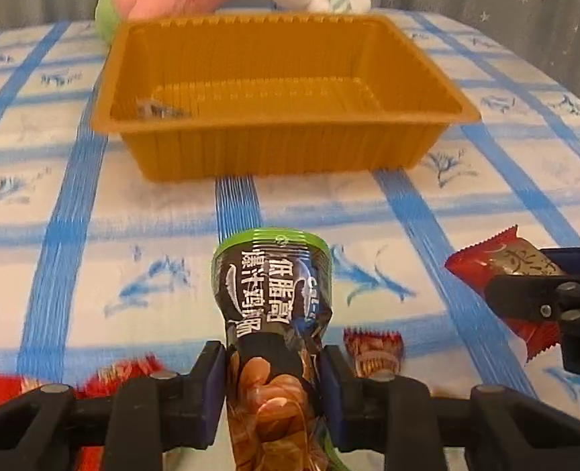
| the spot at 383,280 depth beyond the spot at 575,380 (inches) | 2.2 |
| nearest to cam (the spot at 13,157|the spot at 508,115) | spot at 13,157 |
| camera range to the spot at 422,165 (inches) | 15.5 |
